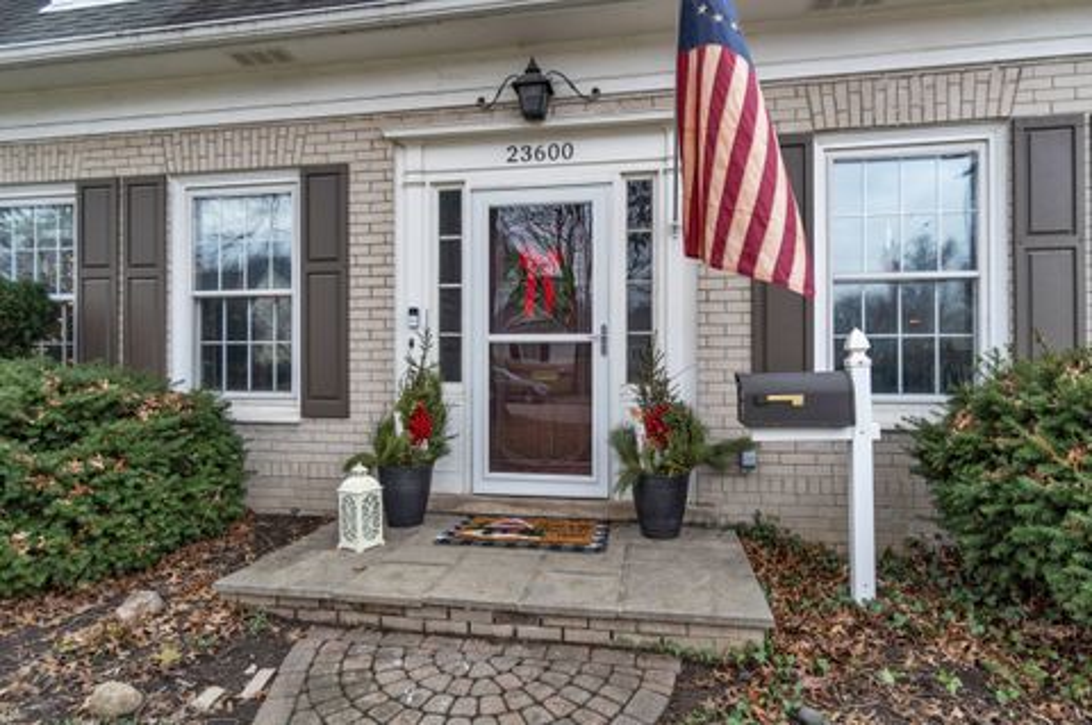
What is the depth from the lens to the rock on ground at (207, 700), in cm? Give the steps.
Opposite edges: (196, 711), (220, 686)
Actual size parallel to the image plane: about 13.1 cm
Apparent size = sqrt((220 - 196)^2 + (711 - 686)^2) = 35 px
Focal length: about 670 px
Depth = focal length * actual size / apparent size = 670 * 13.1 / 35 = 250.8 cm
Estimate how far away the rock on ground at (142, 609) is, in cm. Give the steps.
Opposite edges: (115, 615), (161, 596)
Actual size parallel to the image plane: about 23.9 cm
Apparent size = sqrt((161 - 115)^2 + (615 - 596)^2) = 50 px
Depth = focal length * actual size / apparent size = 670 * 23.9 / 50 = 320.3 cm
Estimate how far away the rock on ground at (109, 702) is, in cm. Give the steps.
Opposite edges: (83, 707), (140, 691)
Actual size parallel to the image plane: about 21.8 cm
Apparent size = sqrt((140 - 83)^2 + (707 - 691)^2) = 59 px
Depth = focal length * actual size / apparent size = 670 * 21.8 / 59 = 247.6 cm
